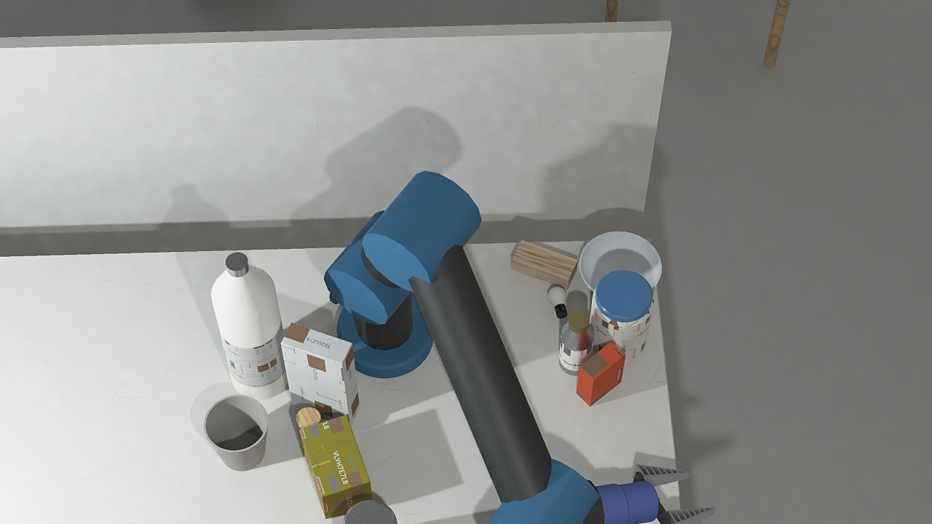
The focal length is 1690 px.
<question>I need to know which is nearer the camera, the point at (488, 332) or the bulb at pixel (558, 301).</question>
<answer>point at (488, 332)</answer>
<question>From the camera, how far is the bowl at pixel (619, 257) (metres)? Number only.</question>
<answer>2.62</answer>
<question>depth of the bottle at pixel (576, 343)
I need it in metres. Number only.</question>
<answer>2.43</answer>
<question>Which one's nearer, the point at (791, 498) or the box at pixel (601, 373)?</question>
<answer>box at pixel (601, 373)</answer>
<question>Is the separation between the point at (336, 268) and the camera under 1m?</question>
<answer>No.</answer>
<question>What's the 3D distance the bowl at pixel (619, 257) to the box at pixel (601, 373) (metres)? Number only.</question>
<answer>0.26</answer>
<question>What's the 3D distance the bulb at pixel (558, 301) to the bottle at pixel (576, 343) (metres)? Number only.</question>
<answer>0.13</answer>
